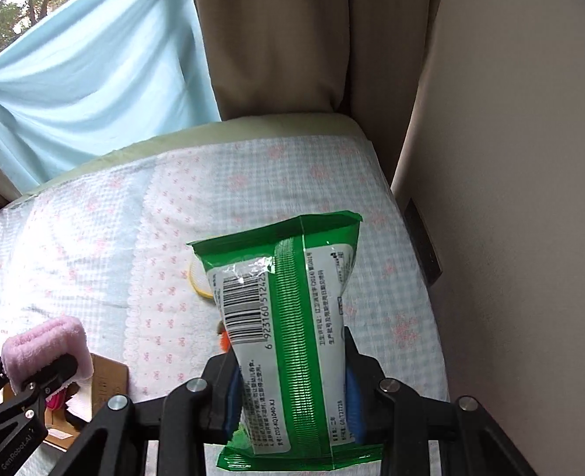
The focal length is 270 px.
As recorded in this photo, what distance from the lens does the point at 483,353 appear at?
0.409 metres

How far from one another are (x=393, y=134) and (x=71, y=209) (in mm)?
972

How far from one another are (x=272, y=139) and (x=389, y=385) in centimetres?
63.7

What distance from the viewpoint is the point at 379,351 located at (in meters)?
0.359

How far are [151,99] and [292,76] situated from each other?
55.2cm

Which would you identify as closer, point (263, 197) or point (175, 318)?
point (175, 318)

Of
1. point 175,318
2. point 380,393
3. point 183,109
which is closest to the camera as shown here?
point 380,393

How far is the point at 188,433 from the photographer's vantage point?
0.051m

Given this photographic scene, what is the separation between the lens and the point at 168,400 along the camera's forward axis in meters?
0.062

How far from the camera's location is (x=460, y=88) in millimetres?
417

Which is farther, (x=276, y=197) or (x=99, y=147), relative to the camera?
(x=99, y=147)

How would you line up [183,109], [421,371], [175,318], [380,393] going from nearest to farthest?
[380,393], [421,371], [175,318], [183,109]

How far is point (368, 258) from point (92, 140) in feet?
3.762

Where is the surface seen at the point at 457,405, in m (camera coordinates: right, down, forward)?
(0.050, 0.049, 0.057)

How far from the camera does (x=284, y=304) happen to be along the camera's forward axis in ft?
0.302

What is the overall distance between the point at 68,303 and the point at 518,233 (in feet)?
2.933

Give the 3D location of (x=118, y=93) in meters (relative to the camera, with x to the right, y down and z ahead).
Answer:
(-0.627, -0.551, 0.722)

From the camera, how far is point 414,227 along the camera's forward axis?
0.745 m

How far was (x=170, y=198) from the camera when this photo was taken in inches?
21.79

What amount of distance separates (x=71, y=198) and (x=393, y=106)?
977 millimetres

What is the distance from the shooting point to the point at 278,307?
0.092 m

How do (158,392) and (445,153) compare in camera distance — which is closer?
(158,392)

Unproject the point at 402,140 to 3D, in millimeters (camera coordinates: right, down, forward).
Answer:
(331, -301, 731)
